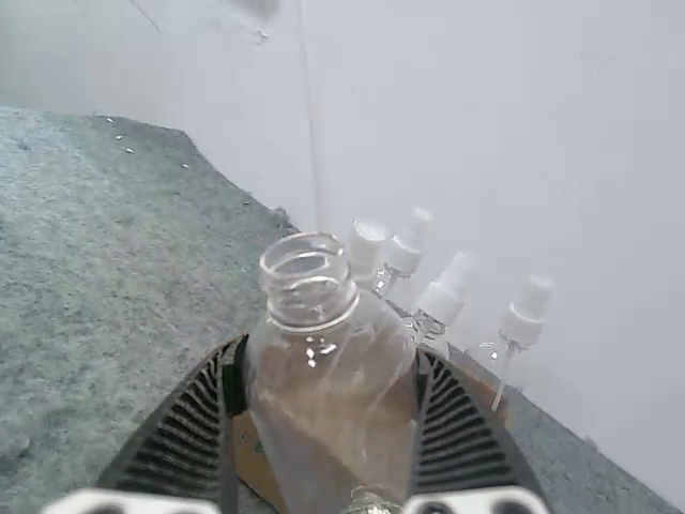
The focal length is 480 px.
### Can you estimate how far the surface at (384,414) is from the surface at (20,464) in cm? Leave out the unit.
22.2

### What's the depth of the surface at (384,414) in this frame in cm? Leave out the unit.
11.5

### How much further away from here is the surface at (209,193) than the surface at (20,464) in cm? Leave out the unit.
41.4

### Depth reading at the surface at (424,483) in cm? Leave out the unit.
8.3

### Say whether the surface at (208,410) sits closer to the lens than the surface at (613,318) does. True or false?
True.

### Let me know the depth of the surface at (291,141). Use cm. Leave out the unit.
67.7

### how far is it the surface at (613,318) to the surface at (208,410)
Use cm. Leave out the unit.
49.0

